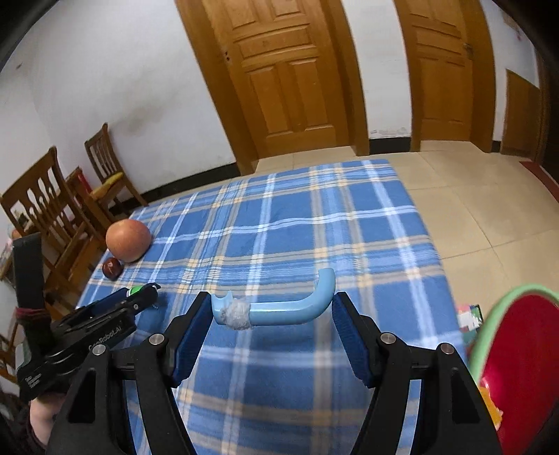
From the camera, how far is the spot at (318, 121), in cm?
143.6 cm
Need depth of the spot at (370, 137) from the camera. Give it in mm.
1280 mm
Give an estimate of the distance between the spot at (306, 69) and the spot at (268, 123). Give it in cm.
52.6 cm
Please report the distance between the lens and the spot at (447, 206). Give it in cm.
86.5 cm
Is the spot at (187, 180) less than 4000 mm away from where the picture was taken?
yes
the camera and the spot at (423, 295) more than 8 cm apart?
yes
